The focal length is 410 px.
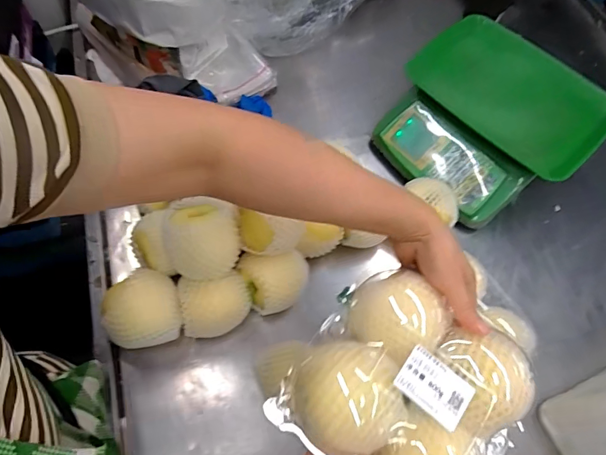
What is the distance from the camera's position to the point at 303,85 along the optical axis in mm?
746

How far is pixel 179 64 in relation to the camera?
0.633 meters

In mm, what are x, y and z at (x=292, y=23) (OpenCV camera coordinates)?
(-22, -387, 768)

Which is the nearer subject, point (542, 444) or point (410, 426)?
point (410, 426)

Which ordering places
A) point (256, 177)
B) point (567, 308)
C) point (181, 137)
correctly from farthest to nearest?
point (567, 308) → point (256, 177) → point (181, 137)

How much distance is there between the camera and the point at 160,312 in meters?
0.487

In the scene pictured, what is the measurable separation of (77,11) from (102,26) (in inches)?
4.82

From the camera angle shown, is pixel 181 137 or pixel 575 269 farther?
pixel 575 269

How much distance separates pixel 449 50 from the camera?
0.682 m

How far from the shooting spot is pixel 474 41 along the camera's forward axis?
26.62 inches

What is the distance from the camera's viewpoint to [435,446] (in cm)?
34.9

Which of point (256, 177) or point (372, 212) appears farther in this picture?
point (372, 212)

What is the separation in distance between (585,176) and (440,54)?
32.9cm

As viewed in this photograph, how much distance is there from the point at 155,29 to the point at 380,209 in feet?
1.457

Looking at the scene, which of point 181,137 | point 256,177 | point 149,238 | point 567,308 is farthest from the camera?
point 567,308

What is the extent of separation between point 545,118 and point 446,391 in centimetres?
47.3

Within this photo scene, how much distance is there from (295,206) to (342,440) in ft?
0.645

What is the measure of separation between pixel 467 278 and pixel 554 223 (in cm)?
38.9

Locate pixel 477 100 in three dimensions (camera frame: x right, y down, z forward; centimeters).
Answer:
(27.8, -20.4, 66.7)

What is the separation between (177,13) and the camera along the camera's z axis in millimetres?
549

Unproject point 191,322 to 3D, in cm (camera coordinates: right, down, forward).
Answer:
(-13.8, 11.7, 50.2)

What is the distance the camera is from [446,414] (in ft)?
1.122

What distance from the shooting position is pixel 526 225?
0.668 meters
